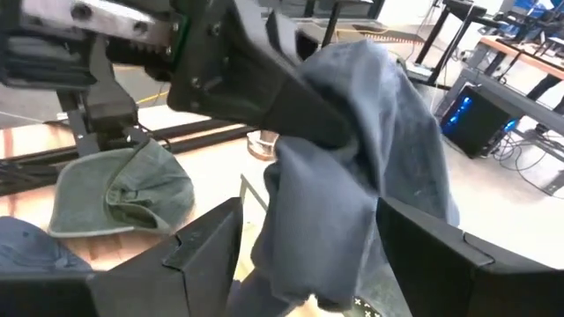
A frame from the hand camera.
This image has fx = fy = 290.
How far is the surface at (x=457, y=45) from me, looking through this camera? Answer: 301.9 cm
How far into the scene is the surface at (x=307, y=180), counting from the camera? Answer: 10.8 cm
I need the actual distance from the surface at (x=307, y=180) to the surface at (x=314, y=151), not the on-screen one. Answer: 1.8 cm
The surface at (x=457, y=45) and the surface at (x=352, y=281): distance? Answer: 364.3 cm
